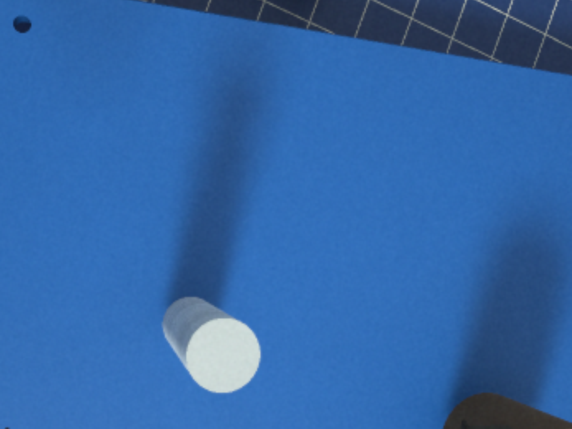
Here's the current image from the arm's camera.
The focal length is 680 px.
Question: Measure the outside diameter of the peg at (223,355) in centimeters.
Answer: 1.5

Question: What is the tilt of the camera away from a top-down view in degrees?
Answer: 16

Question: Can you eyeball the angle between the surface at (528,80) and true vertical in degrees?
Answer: 90

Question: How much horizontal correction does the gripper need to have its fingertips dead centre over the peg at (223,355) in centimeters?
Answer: 1.3

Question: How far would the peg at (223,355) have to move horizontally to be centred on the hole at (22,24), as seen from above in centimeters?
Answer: 8.9

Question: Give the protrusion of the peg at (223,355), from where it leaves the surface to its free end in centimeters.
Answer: 5.0

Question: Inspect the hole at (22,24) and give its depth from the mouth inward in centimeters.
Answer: 0.5

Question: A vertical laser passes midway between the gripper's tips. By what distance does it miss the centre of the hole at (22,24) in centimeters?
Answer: 9.9

